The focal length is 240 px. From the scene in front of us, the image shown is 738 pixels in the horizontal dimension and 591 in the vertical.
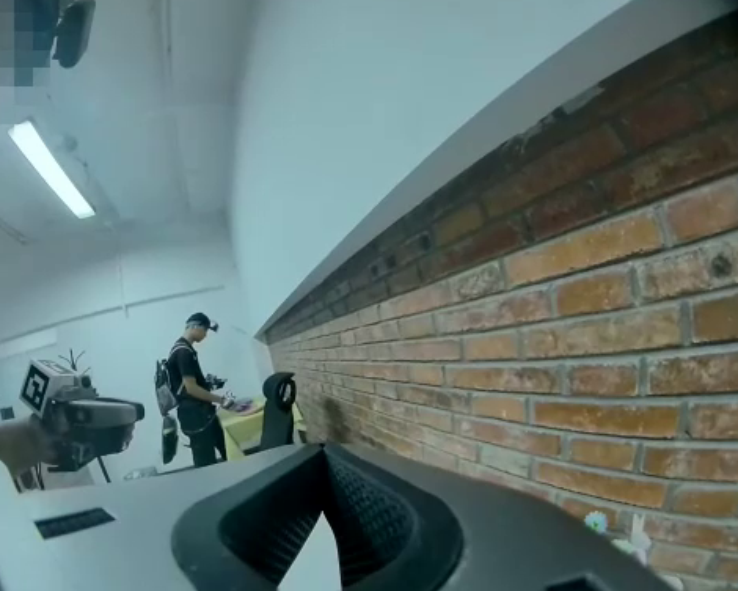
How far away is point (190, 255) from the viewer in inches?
93.26

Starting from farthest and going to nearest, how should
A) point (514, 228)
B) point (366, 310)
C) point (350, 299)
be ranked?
1. point (350, 299)
2. point (366, 310)
3. point (514, 228)

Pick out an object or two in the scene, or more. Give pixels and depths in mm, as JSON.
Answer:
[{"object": "person", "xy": [187, 385], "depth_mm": 1370}]

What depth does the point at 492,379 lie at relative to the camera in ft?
1.371

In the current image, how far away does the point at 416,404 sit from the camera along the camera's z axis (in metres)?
0.597

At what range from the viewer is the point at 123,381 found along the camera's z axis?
1612 mm

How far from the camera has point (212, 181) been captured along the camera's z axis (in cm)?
210.7

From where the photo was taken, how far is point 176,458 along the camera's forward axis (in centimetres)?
166.2

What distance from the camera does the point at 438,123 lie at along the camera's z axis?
0.279m

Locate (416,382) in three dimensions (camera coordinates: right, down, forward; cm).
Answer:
(12.8, 22.1, 58.9)

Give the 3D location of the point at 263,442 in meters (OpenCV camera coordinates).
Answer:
(-0.534, 0.765, 1.005)

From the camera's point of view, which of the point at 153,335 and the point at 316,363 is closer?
the point at 316,363

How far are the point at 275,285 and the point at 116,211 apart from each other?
2.615m

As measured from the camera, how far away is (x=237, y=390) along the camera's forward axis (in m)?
2.256

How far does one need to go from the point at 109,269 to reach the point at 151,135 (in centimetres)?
171.7

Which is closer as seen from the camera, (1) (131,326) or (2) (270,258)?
(2) (270,258)

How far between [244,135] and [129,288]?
7.373 ft

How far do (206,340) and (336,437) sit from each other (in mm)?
2029
